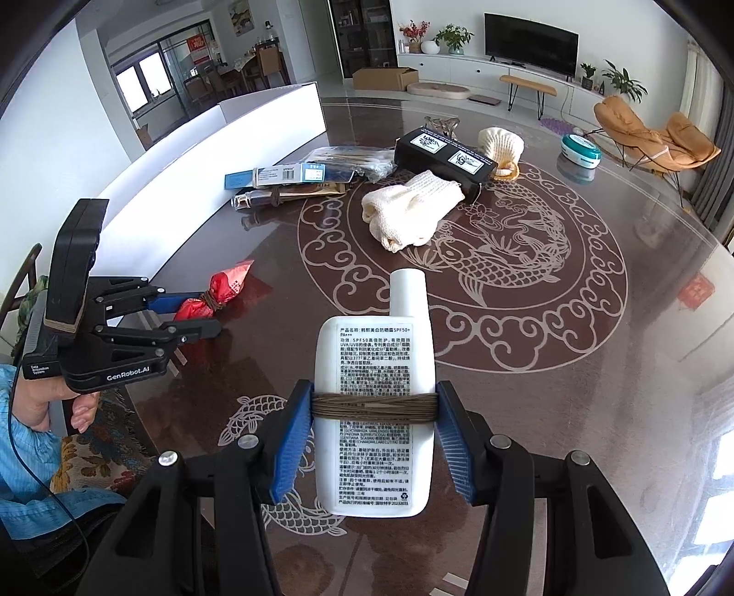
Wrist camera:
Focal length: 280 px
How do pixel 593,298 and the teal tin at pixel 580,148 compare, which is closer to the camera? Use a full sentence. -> Between pixel 593,298 and the teal tin at pixel 580,148, the one closer to the camera is pixel 593,298.
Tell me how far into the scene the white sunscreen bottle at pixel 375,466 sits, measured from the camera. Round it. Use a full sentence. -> In camera coordinates, the white sunscreen bottle at pixel 375,466 has a depth of 0.10m.
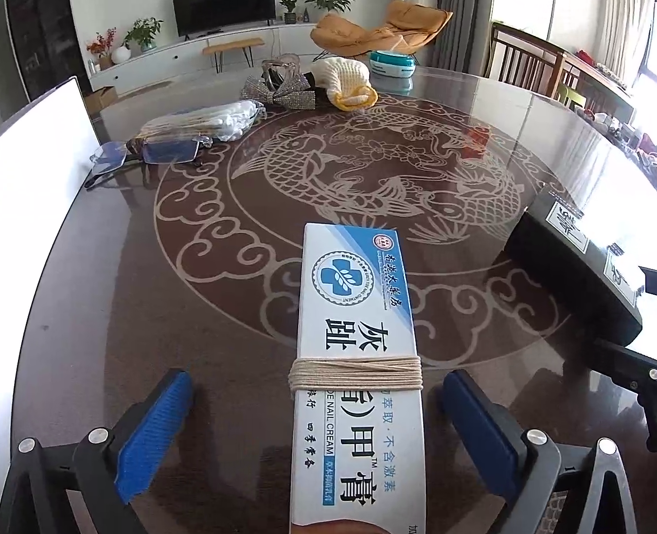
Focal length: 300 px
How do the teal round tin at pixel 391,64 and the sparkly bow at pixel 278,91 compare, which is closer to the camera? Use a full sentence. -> Between the teal round tin at pixel 391,64 and the sparkly bow at pixel 278,91, the one closer to the camera is the sparkly bow.
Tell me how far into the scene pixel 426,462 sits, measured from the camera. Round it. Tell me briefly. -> In camera coordinates, pixel 426,462 has a depth of 0.09m.
